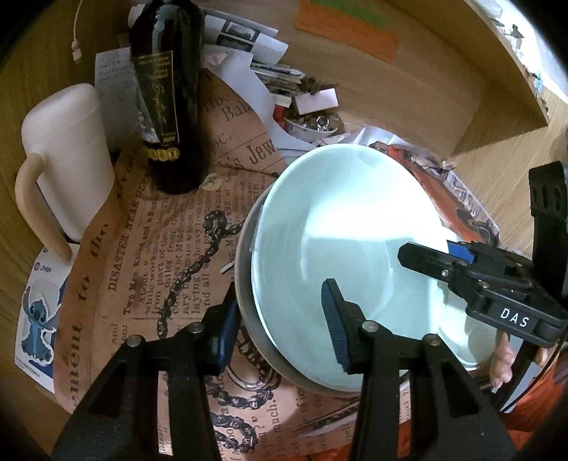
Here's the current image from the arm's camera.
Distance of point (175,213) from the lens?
213 millimeters.
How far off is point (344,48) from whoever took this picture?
288 millimeters.
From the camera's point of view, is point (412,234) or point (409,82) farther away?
Point (409,82).
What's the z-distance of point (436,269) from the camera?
115 millimeters.
